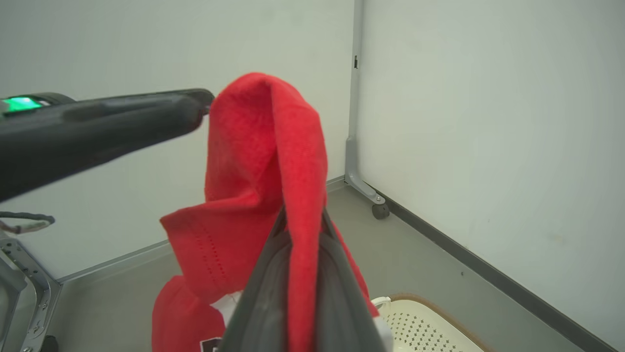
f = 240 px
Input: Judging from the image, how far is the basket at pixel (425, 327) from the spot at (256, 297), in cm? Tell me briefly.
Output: roughly 50.8 cm
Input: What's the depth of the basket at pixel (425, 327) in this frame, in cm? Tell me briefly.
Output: Somewhere near 45.1 cm.
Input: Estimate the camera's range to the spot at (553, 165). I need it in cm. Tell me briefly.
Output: Estimated at 43.3 cm.
